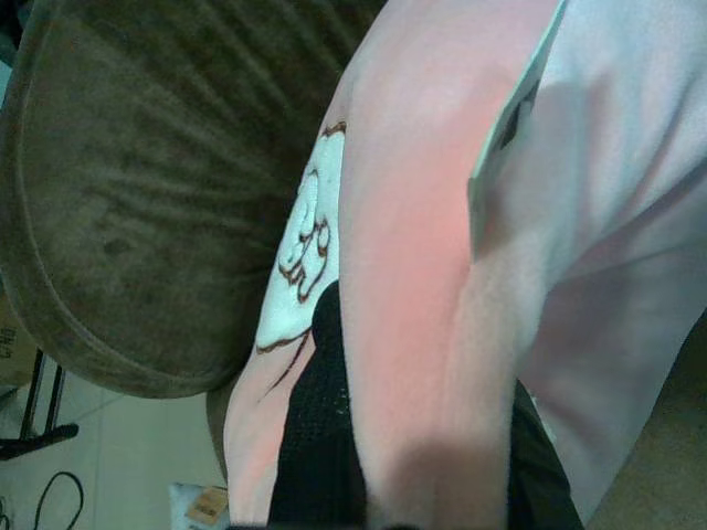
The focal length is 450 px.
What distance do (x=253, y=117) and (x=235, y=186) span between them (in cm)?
8.2

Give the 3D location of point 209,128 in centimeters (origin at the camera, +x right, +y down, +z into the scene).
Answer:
(-16.3, -15.0, 49.6)

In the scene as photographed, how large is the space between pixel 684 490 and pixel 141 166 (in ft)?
1.793

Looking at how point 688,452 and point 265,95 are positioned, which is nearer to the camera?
point 688,452

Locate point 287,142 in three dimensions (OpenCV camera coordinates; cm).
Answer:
(-8.1, -14.3, 52.8)

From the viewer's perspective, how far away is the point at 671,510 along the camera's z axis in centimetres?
30.8

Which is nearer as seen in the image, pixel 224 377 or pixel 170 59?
pixel 170 59

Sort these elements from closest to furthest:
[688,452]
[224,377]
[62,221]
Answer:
[688,452]
[62,221]
[224,377]

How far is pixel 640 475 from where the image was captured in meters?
0.319

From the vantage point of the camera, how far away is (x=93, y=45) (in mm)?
449

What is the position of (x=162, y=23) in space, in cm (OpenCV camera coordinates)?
(-19.4, -24.0, 44.6)

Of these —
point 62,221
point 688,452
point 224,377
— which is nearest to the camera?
point 688,452

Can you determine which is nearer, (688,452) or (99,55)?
(688,452)

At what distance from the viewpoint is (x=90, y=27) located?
446 millimetres

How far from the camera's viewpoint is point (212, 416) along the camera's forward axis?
0.584 meters

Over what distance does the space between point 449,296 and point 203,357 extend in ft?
1.669

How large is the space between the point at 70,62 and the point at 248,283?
29.4cm

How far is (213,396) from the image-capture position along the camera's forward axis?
1.950 ft

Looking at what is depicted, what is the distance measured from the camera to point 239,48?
46.0cm

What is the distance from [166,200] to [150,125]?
3.13 inches

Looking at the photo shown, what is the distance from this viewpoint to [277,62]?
47.1cm

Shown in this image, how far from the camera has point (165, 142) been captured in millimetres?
483

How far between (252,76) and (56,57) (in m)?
0.192
